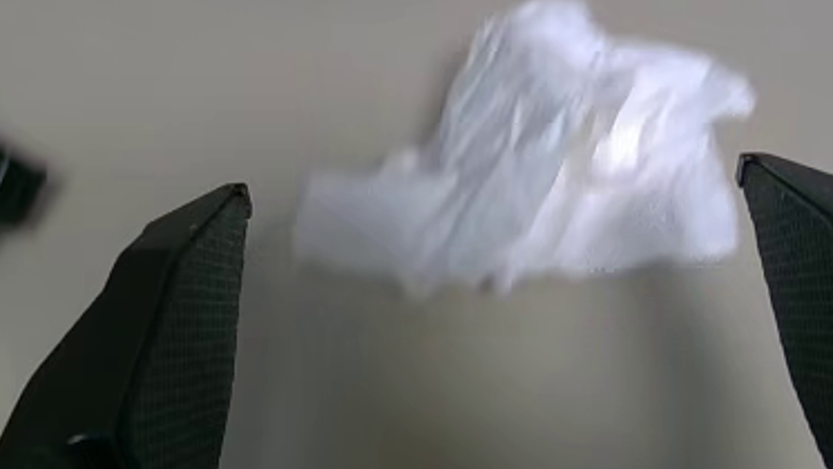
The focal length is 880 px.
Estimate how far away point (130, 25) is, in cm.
22.2
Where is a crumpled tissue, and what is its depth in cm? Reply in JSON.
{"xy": [532, 170], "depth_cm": 17.8}
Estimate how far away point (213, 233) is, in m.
0.115
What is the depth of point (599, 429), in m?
0.159
